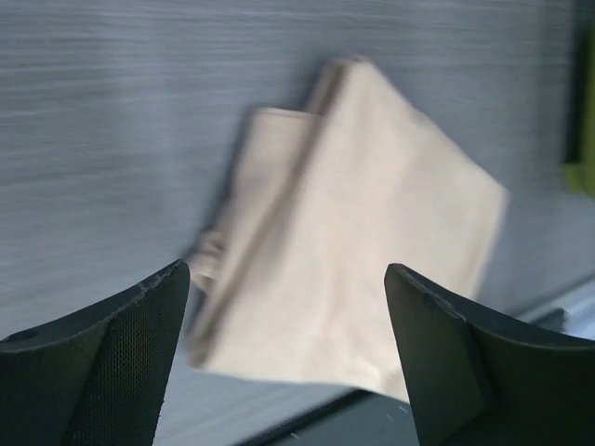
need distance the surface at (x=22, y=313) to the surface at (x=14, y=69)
Approximately 13.2 cm
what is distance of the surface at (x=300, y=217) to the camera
Approximately 23.2 cm
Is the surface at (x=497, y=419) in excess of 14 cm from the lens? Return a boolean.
False
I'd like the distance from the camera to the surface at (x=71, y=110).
Approximately 19.7 cm
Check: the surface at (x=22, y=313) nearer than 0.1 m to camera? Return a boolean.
False
